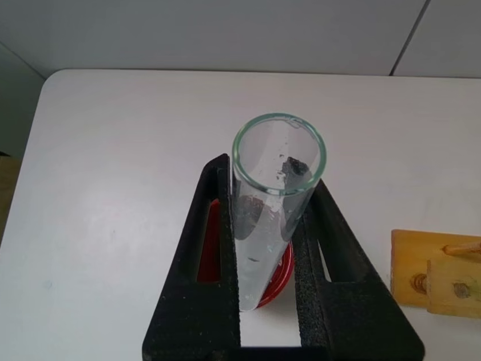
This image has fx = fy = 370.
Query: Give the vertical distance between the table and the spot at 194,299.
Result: Approximately 277 millimetres
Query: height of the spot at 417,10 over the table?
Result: Approximately 100 millimetres
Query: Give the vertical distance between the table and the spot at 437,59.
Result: Approximately 34 millimetres
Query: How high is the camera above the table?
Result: Approximately 357 millimetres
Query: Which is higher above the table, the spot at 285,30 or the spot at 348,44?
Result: The spot at 285,30
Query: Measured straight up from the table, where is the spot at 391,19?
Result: Approximately 90 millimetres
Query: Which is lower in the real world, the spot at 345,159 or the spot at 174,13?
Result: The spot at 345,159
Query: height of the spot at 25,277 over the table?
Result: Approximately 0 millimetres
